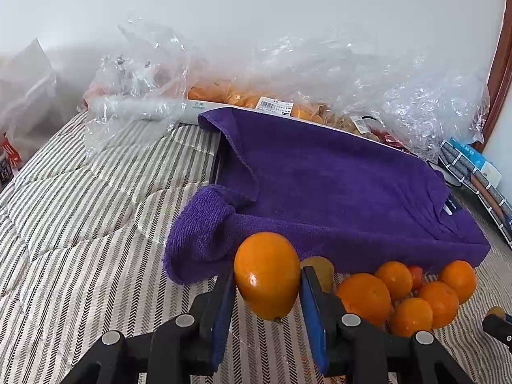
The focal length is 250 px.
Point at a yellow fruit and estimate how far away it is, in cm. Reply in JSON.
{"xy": [267, 264], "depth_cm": 10.5}
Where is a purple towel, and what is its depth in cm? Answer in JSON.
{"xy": [355, 201], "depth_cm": 26.1}
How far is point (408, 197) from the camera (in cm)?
29.6
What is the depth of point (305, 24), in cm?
36.7
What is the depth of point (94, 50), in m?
0.330
